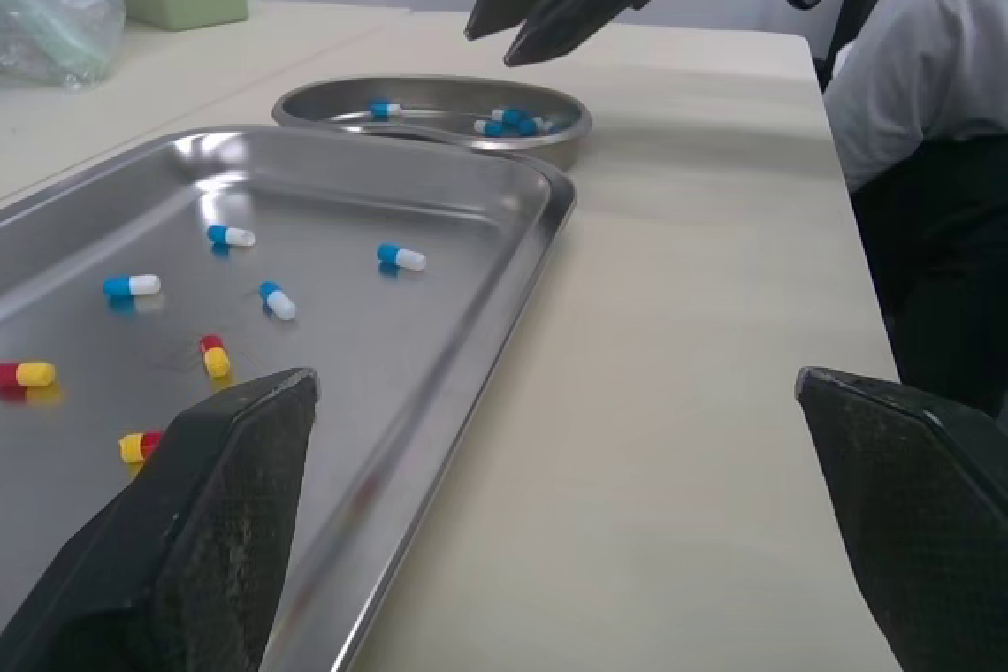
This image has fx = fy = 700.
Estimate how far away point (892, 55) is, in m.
0.820
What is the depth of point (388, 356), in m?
0.231
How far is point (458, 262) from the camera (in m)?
0.283
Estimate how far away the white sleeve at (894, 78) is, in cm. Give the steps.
True size ≈ 12.4 cm
Edges: (850, 52), (942, 106)
Apparent size = sqrt((942 - 850)^2 + (106 - 52)^2) = 107 px
Depth = focal length * true size / apparent size = 700 * 12.4 / 107 = 81.1 cm
